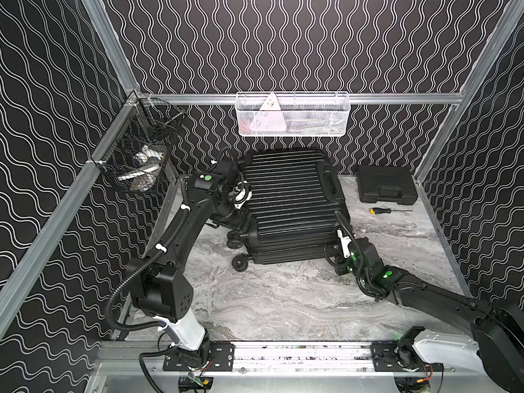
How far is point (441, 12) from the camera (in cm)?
76.5
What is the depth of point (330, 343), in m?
0.793
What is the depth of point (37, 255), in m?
0.535
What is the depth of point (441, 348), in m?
0.573
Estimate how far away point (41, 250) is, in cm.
54.3
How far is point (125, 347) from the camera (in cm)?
78.8
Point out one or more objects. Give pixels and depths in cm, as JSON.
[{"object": "black wire mesh basket", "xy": [135, 157], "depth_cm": 85.6}, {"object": "yellow black handled screwdriver", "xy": [373, 210], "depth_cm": 107.9}, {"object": "black plastic tool case", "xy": [391, 184], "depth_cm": 112.6}]
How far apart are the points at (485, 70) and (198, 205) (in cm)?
101.0
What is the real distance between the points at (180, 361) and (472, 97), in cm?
129.8
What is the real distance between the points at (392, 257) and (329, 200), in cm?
33.9
